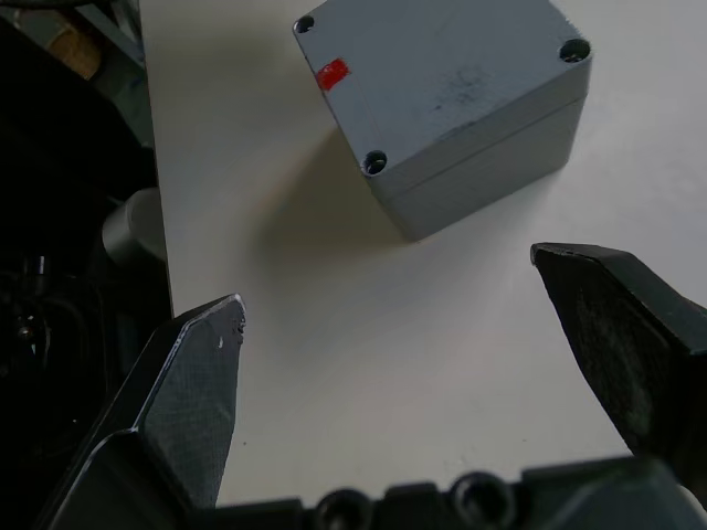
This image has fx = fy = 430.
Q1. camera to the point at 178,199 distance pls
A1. Somewhere near 25.2 cm.

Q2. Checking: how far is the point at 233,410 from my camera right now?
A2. The depth is 8.6 cm.

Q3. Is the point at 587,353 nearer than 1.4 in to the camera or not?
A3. no

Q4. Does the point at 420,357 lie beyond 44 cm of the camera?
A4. no

